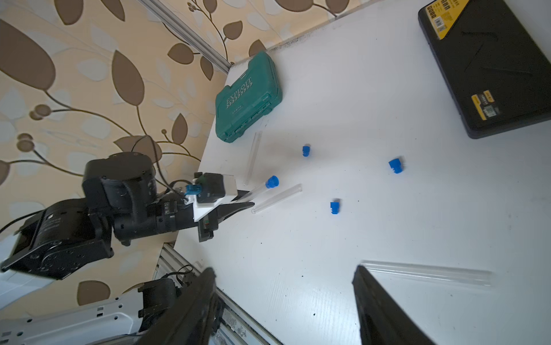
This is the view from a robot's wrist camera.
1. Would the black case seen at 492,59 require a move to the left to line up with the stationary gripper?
yep
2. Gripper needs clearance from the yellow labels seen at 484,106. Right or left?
left
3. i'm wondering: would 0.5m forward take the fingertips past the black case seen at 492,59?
yep
